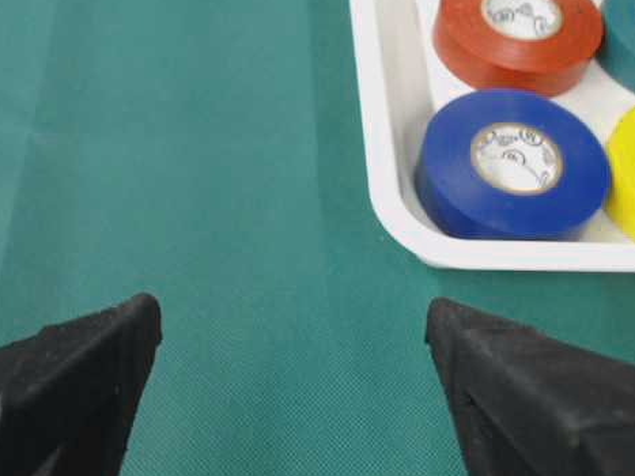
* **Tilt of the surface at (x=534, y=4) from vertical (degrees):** 74 degrees
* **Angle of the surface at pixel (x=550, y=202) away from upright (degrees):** 88 degrees
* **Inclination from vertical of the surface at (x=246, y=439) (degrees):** 90 degrees
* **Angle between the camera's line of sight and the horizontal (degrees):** 53 degrees
